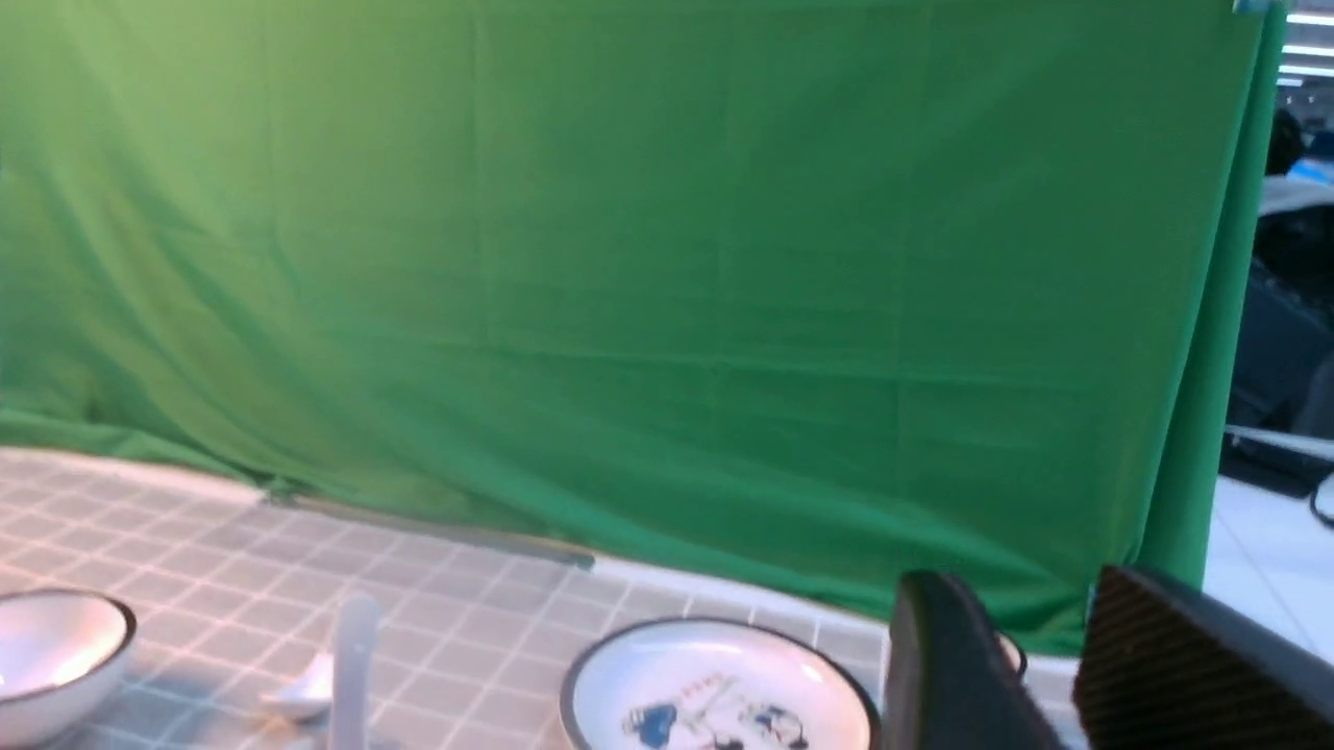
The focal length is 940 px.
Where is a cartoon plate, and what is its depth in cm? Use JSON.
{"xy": [720, 688], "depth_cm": 59.2}
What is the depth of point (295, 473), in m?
0.82
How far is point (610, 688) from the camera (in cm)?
57.6
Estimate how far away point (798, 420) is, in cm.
70.0
